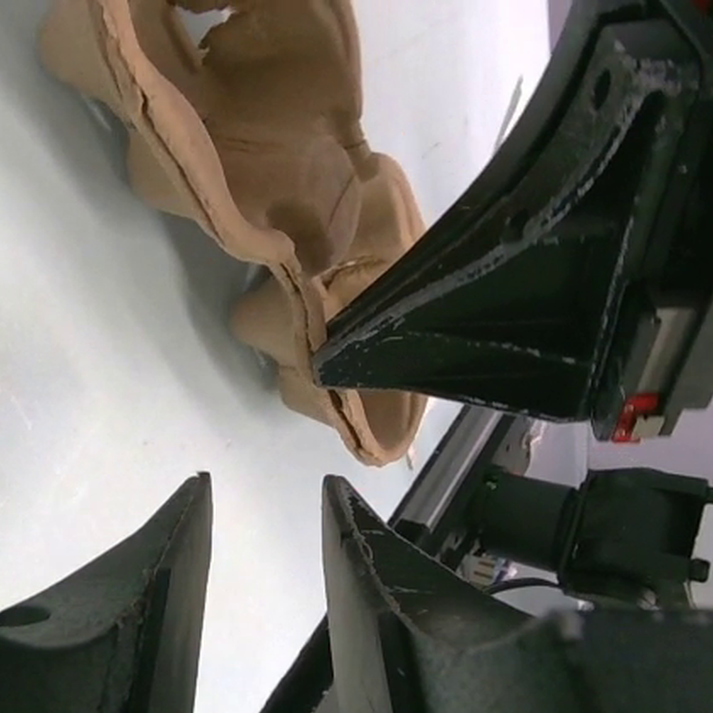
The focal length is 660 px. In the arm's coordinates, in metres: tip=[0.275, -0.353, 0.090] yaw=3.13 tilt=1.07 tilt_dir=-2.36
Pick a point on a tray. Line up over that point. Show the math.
Tray: pixel (283, 153)
Going straight down, the gripper lands at: (49, 437)
Offset right in the image ≈ 0.067 m
Offset up in the image ≈ 0.086 m
Image right, in the arm's axes = (cos(yaw), sin(yaw)) = (cos(3.13), sin(3.13)) = (-1.000, 0.012)
Image up, in the arm's axes = (-sin(yaw), cos(yaw)) = (-0.012, -1.000)
Move = offset right × image right + offset up × image up = 0.067 × (-1.000, 0.012) + 0.086 × (-0.012, -1.000) = (-0.068, -0.085) m
Goal = tip + move = (0.275, -0.353) + (-0.068, -0.085) = (0.207, -0.438) m
Distance to move = √((-0.068)² + (-0.085)²) = 0.109 m
Lined up already (within 0.02 m)? 0.109 ≥ 0.02, so no
